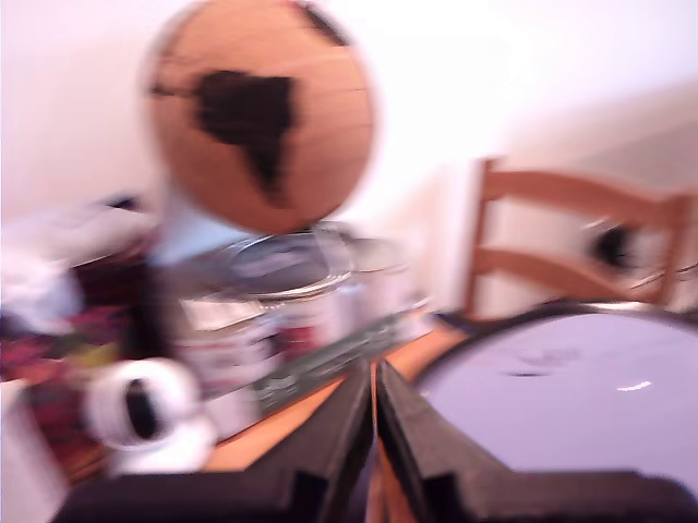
(1) Of the spot at (83, 93) and the cork globe seen at (262, 113), which is a longer way from the camera?
Solution: Looks like the spot at (83, 93).
(2) Identify whichever of the spot at (481, 112) and the tape roll seen at (143, 404) lies farther from the camera.
Solution: The farther one is the spot at (481, 112).
(3) Give the 3D distance separating the spot at (441, 102) and the tape roll seen at (143, 404). Use mm. Roughly is fine.
Solution: Approximately 607 mm.
(4) So how far away from us is the spot at (429, 339) in this picture (mm)? Roughly is fine.
Solution: 622 mm.
(5) Can you estimate how far the spot at (119, 137) is from the cork globe seen at (262, 113) (mm)? Roughly is fine.
Solution: About 235 mm, straight-line.
(6) What depth would a depth sensor at the camera report for the spot at (119, 137) (mm)? Roughly is fine.
Solution: That's 577 mm.
